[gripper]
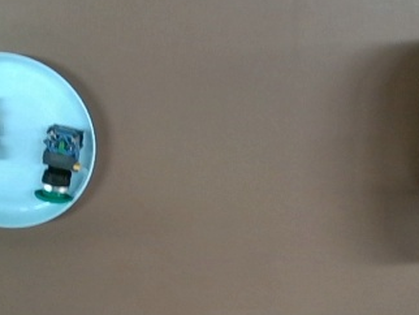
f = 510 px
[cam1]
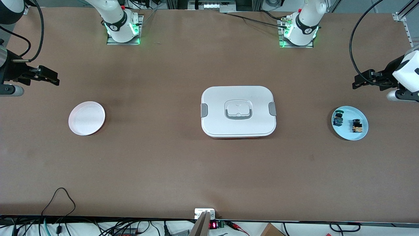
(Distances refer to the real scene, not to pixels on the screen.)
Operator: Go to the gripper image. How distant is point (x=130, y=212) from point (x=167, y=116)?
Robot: Looks like 11.7 cm.
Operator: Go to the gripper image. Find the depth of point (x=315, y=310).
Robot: Point (x=315, y=310) sits about 60.3 cm away.
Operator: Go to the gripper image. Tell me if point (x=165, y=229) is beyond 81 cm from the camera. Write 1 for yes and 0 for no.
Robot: 0
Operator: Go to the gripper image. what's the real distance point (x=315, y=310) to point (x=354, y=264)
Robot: The distance is about 7.3 cm.
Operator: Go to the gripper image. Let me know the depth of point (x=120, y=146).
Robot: 54.9 cm or so.
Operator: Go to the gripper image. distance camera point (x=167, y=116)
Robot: Maybe 54.4 cm.
